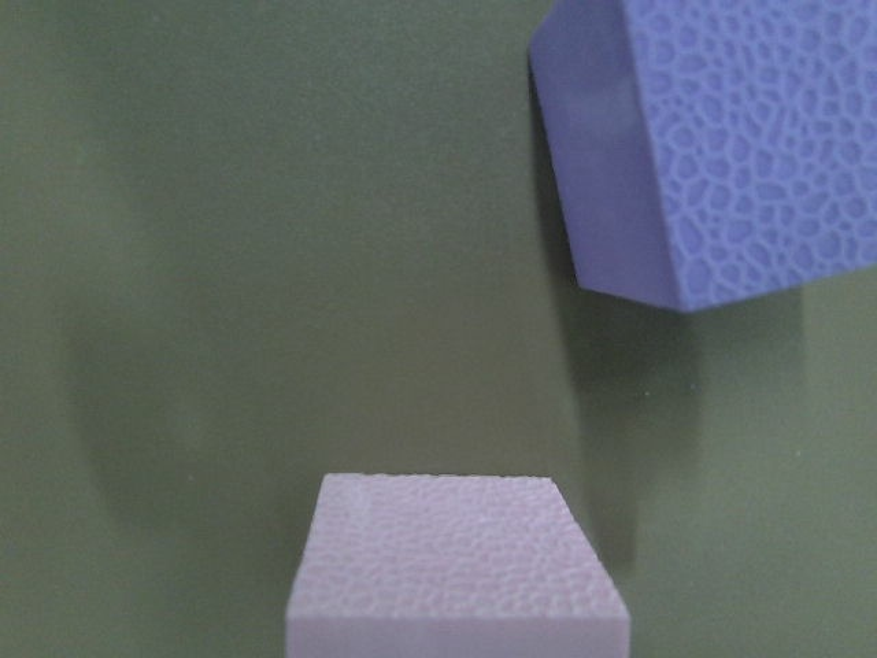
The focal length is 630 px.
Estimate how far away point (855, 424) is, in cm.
17.4
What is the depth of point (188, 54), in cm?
14.8
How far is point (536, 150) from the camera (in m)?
0.156
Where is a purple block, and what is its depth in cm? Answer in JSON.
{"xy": [425, 565], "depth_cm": 12.1}
